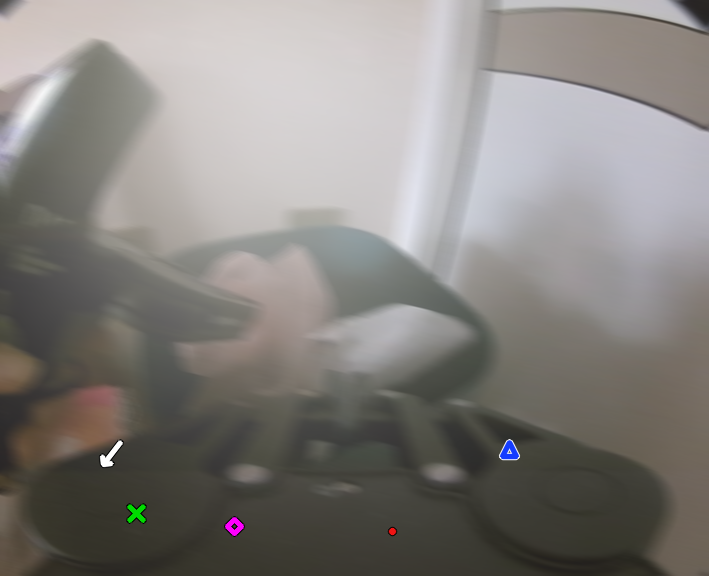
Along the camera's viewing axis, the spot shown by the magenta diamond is 42 mm out.
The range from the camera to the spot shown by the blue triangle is 63 mm.
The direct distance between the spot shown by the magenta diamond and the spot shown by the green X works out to 19 mm.
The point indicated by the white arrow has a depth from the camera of 50 mm.
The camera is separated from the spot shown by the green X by 39 mm.
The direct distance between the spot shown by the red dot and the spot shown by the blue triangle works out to 37 mm.
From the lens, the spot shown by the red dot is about 43 mm away.
